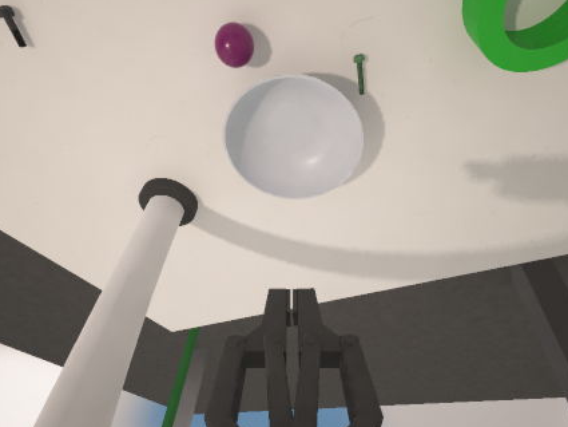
Q: does the bolt at (x=8, y=18) fall within 25 cm of gripper tips
A: No
Q: Distance from the end of the fingers to the bowl at (x=293, y=137), please. (Unit: centimeters)
A: ~30.4 cm
Q: In a straight line, how far is the ball at (x=234, y=44) from the fingertips, in centimeters?
A: ~26.7 cm
Q: quick check: the bolt at (x=360, y=72) left or right of the tool tip
A: Right
Q: Tell me the distance between the camera and the bolt at (x=360, y=72). (Unit: centimeters)
A: ~34.6 cm
Q: Operator check: pixel (x=86, y=15) left or right of TCP?
A: Left
